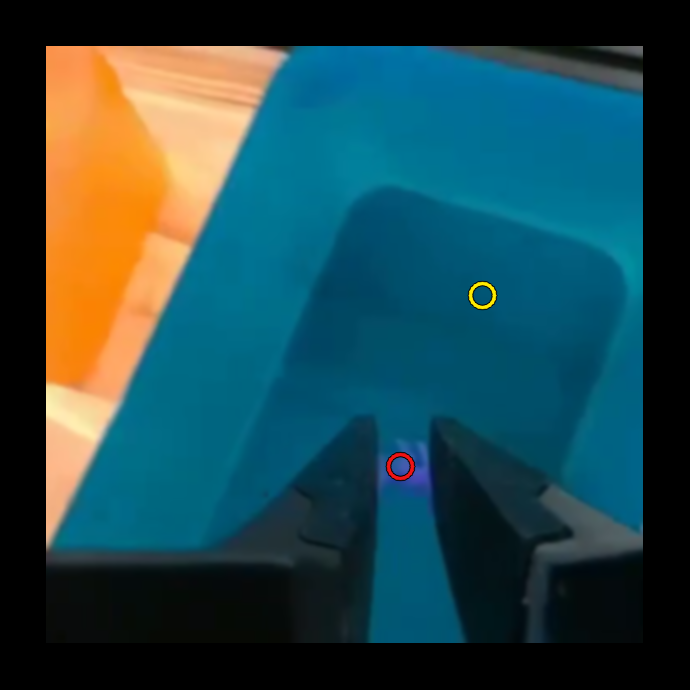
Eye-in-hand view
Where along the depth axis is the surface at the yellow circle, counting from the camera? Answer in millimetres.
194 mm

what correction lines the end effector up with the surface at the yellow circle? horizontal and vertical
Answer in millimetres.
34 mm to the right; 4 mm up

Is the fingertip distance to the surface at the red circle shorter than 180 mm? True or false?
true

